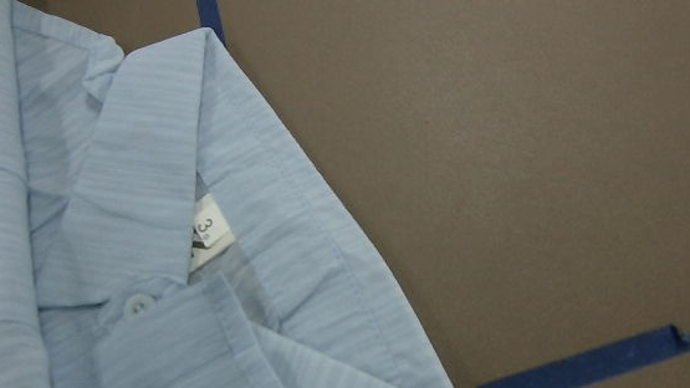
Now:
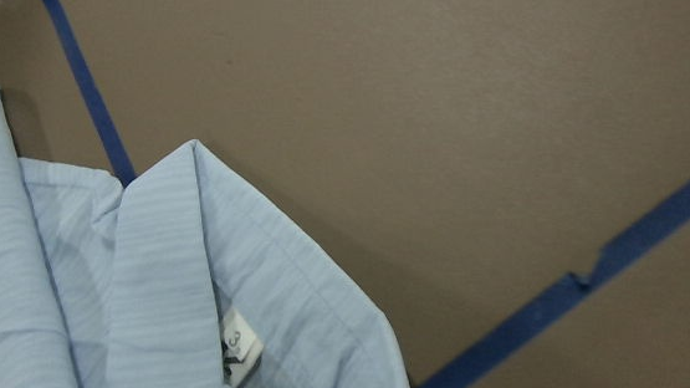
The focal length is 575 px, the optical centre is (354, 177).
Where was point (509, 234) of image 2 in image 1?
[618, 268]
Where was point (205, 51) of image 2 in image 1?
out of view
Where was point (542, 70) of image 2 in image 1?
[687, 127]
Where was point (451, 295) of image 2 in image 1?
[545, 306]
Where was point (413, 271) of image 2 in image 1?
[510, 270]
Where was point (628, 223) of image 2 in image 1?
out of view
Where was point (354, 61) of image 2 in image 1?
[497, 47]
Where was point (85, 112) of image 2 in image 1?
out of view
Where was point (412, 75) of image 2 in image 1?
[554, 82]
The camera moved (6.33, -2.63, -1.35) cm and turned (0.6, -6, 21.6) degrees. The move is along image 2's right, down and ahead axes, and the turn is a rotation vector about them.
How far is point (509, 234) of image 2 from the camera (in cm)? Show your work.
Match in image 1: (618, 268)
Lens distortion: small
Corrected for the turn = (618, 268) rotated by (-0.6, 6, -21.6) degrees = (711, 158)
Shift in x = 711 − 509 = 202 px
Pixels from centre = 711 − 354 = 357 px
Depth = (focal length × move right − pixels from centre × move ahead) / shift = (575 × 6.33 − 357 × (-1.35)) / 202 = (3639.75 − (-481.95)) / 202 = 4121.7 / 202 = 20.4 cm
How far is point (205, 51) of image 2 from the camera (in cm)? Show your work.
Match in image 1: out of view, so can't triangulate
Estimated depth ≈ 29.9 cm
